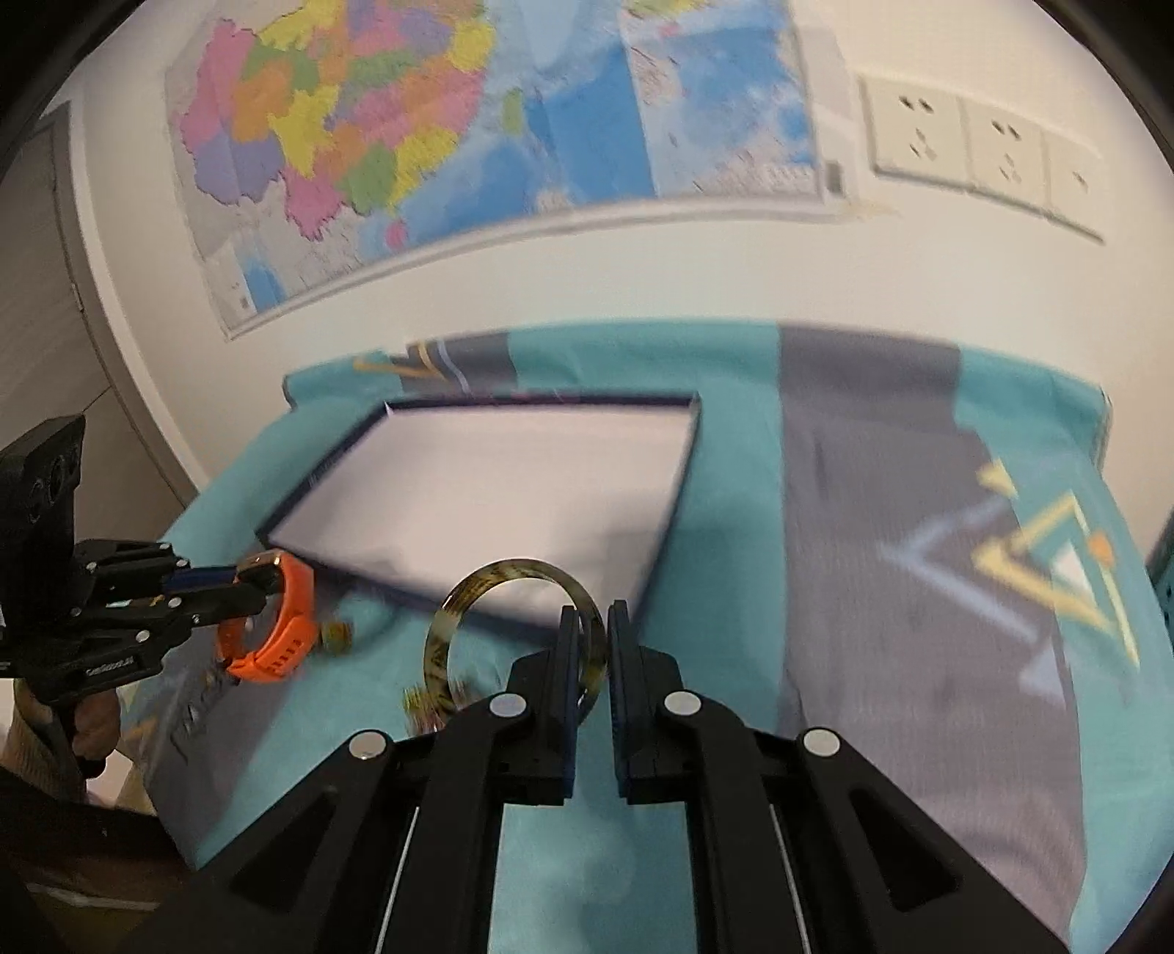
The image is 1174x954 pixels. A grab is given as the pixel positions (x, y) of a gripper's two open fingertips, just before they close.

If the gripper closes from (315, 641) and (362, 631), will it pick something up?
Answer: Yes

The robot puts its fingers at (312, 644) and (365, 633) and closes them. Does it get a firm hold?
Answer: Yes

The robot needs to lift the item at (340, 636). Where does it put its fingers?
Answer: [[313, 640], [364, 633]]

